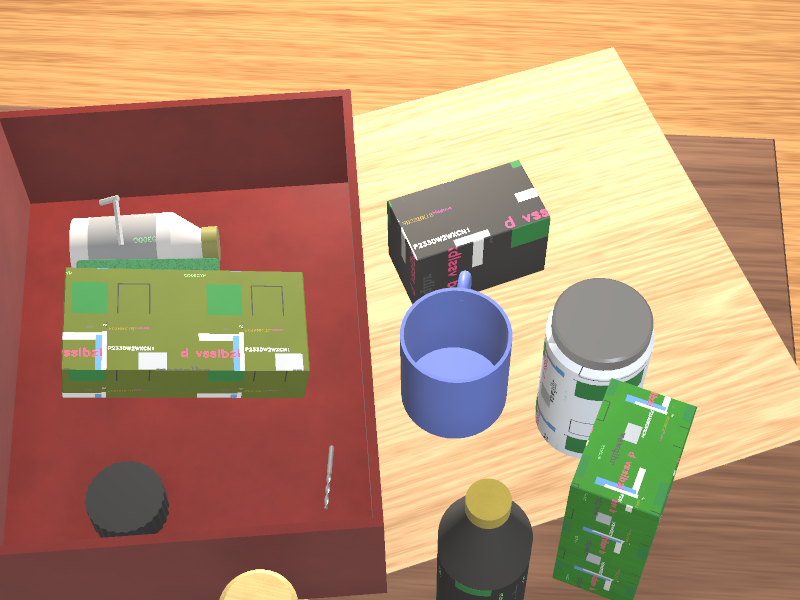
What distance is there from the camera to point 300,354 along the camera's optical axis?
1.078 meters

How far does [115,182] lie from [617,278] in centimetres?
45.0

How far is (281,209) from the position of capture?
50.96 inches

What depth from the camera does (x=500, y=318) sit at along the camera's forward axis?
1136 millimetres

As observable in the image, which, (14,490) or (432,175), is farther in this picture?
(432,175)

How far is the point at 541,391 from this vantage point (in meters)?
1.123

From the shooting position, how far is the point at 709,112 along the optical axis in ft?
7.422

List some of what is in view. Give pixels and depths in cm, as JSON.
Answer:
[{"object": "hex key", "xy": [117, 216], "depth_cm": 120.6}, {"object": "box", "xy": [621, 490], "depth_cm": 96.7}]

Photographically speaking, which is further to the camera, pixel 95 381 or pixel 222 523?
pixel 222 523

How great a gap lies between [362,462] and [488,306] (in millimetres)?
160

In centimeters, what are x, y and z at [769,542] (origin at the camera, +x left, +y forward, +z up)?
(-28.5, 111.8, -18.7)

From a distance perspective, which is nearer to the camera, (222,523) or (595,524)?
(595,524)

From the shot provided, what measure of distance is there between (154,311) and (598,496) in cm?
35.6

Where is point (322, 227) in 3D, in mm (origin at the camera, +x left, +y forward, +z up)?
(69, 1283, 64)

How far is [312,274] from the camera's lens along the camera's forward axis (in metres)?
1.255

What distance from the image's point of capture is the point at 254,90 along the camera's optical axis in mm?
2298

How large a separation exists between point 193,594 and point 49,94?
1401 mm

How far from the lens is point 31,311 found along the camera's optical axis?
4.060 ft
